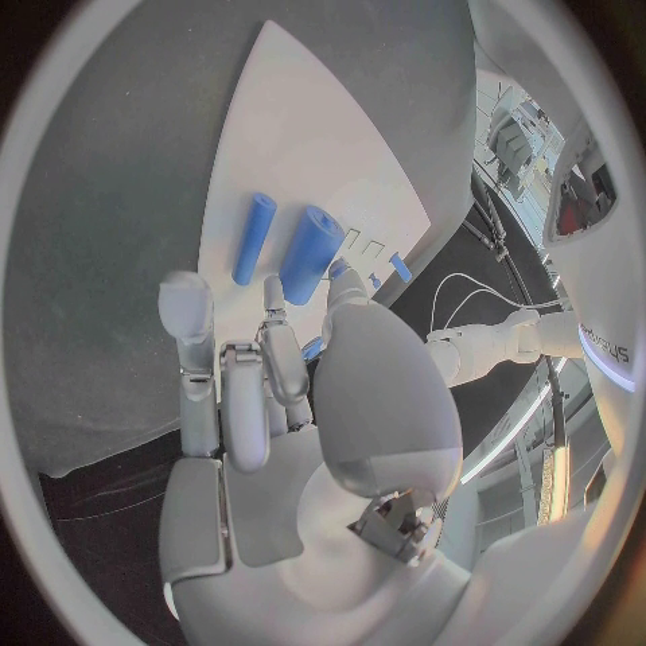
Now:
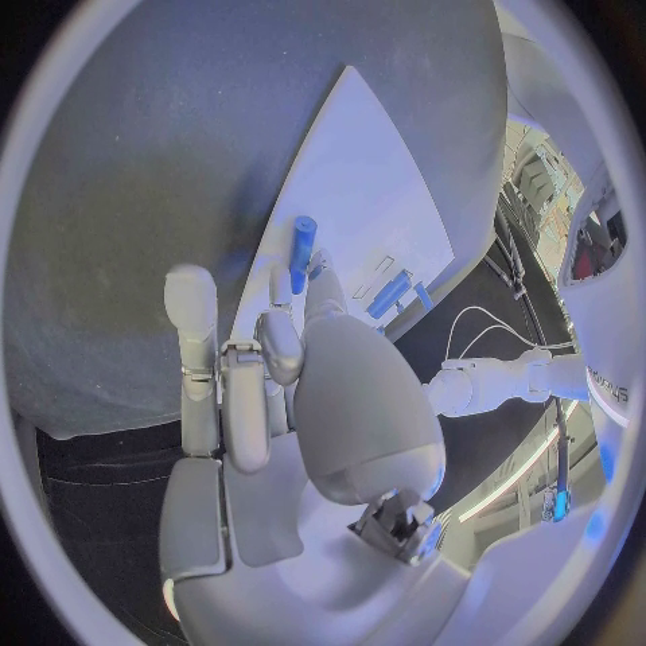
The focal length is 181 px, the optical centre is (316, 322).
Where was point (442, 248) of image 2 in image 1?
[416, 216]
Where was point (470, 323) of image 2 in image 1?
[453, 291]
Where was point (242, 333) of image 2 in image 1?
hidden
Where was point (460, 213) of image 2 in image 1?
[433, 176]
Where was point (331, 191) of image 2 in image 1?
[270, 164]
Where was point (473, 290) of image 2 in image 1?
[453, 256]
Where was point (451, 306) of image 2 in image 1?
[432, 275]
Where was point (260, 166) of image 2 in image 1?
[182, 153]
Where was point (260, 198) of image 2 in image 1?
[190, 188]
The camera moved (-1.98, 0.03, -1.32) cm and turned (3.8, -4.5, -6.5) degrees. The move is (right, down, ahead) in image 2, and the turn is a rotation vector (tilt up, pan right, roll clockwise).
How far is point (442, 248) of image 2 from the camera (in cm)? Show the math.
In image 1: (416, 216)
Lens distortion: too large to triangulate
Estimated depth ≈ 24.0 cm
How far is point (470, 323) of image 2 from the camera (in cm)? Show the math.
In image 1: (453, 291)
Lens distortion: too large to triangulate
Estimated depth ≈ 59.9 cm
